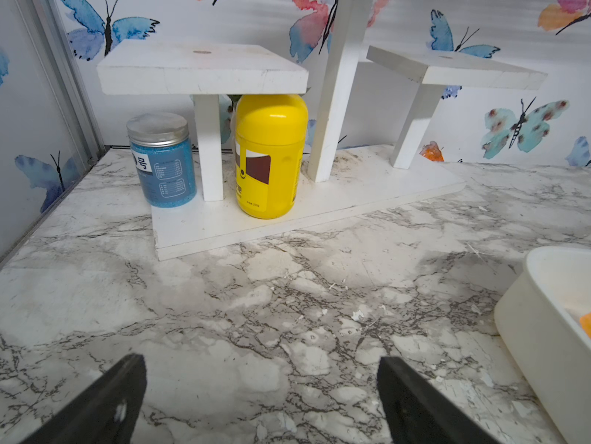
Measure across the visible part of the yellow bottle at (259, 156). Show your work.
True span ~ 6.7 cm
Edges: (235, 156), (302, 156)
Span in the image = 302 - 235 = 67 px
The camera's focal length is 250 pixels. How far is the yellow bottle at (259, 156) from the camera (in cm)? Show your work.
Distance from the camera = focal length * true span / span in the image = 250 * 6.7 / 67 = 25.0 cm
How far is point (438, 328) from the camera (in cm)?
22.3
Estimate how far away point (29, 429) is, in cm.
15.6
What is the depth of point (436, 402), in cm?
6.8
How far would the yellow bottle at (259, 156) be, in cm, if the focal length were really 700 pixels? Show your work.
Distance from the camera = focal length * true span / span in the image = 700 * 6.7 / 67 = 70.0 cm
